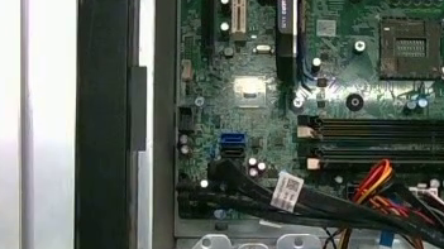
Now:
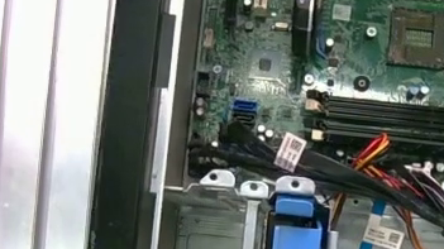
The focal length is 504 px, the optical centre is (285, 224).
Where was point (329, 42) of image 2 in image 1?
[316, 61]
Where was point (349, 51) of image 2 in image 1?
[338, 68]
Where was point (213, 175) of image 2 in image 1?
[206, 240]
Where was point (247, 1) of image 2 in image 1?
[224, 26]
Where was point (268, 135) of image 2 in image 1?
[261, 168]
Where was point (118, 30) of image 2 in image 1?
[83, 93]
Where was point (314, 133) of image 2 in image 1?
[309, 162]
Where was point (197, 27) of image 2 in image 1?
[174, 59]
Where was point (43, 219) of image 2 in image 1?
out of view
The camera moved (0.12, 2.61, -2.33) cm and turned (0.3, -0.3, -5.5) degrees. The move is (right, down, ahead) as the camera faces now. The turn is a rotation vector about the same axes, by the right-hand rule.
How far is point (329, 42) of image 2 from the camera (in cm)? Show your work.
Same point in image 1: (316, 61)
Lens distortion: small
Without the rotation = (316, 61) rotated by (-0.3, 0.3, 5.5) degrees = (334, 68)
Shift in y = 68 − 42 = 26 px
Pixels from centre = 68 − 224 = -156 px
Depth = (focal length × move down − pixels from centre × move ahead) / shift = (504 × 2.61 − (-156) × (-2.33)) / 26 = (1315.44 − 363.48) / 26 = 951.96 / 26 = 36.6 cm
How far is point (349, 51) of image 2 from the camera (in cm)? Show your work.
Same point in image 1: (338, 68)
Lens distortion: small
Without the rotation = (338, 68) rotated by (-0.3, 0.3, 5.5) degrees = (355, 77)
Shift in y = 77 − 51 = 26 px
Pixels from centre = 77 − 224 = -147 px
Depth = (focal length × move down − pixels from centre × move ahead) / shift = (504 × 2.61 − (-147) × (-2.33)) / 26 = (1315.44 − 342.51) / 26 = 972.93 / 26 = 37.4 cm
